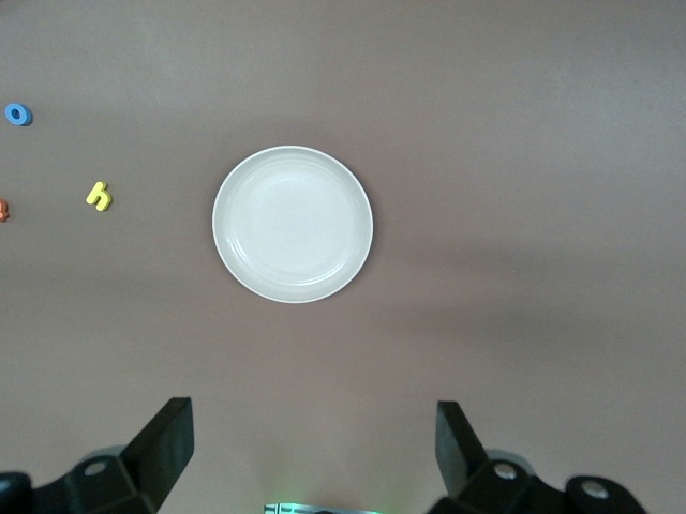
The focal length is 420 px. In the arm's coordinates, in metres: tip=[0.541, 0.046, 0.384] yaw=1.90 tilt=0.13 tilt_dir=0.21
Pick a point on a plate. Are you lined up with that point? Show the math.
Plate: pixel (292, 214)
Spot straight below the gripper: (338, 233)
Gap right in the image ≈ -0.059 m
Gap up in the image ≈ 0.024 m
Image right, in the arm's axes = (cos(yaw), sin(yaw)) = (cos(1.90), sin(1.90)) = (-0.323, 0.946)
Image up, in the arm's axes = (-sin(yaw), cos(yaw)) = (-0.946, -0.323)
Move = gap right * image right + gap up * image up = -0.059 * (-0.323, 0.946) + 0.024 * (-0.946, -0.323) = (-0.004, -0.064) m
Target = tip + move = (0.541, 0.046) + (-0.004, -0.064) = (0.537, -0.018) m
Distance to move = sqrt((-0.004)^2 + (-0.064)^2) = 0.064 m
Lined up (within 0.02 m)? 0.064 >= 0.02, so no
